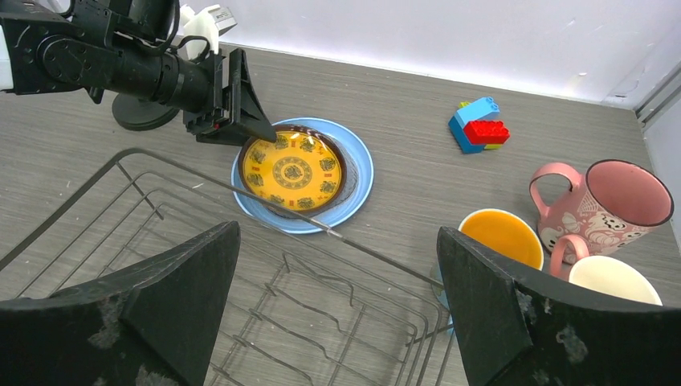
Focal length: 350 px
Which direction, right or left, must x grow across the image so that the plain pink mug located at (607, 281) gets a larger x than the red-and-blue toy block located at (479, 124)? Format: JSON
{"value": "right"}
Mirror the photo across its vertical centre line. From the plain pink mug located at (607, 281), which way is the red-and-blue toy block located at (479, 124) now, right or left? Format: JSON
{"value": "right"}
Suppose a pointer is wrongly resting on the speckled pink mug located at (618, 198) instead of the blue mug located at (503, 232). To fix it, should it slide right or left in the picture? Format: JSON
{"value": "left"}
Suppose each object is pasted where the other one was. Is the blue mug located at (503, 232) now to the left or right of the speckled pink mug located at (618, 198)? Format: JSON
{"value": "right"}
